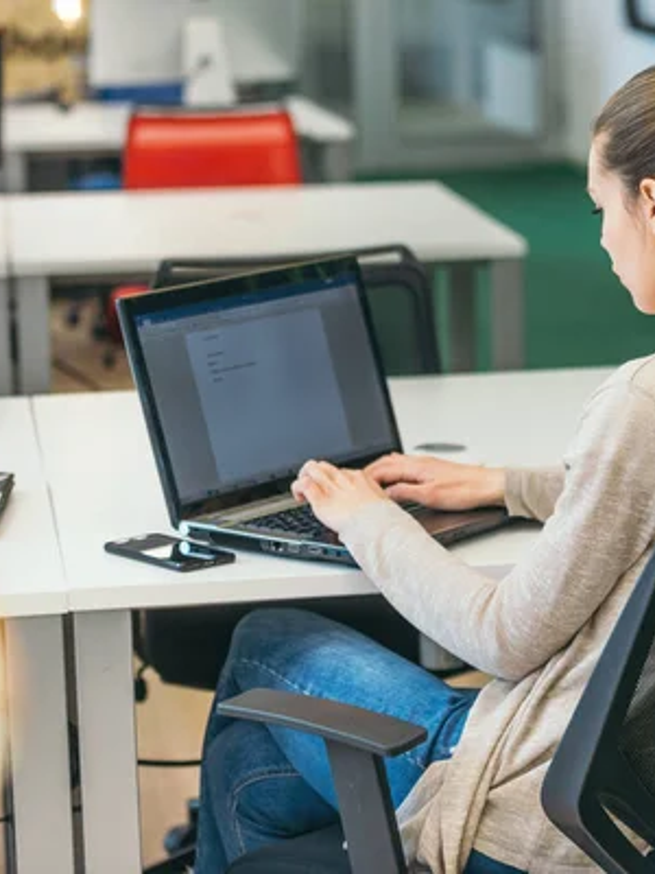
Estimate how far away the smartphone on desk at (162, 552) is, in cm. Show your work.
Edges: (105, 544), (235, 558)
Real size: about 14.4 cm
Size in the image = sqrt((235 - 105)^2 + (558 - 544)^2) = 131 px
Focal length: about 2090 px
Depth = focal length * real size / size in the image = 2090 * 14.4 / 131 = 229.7 cm
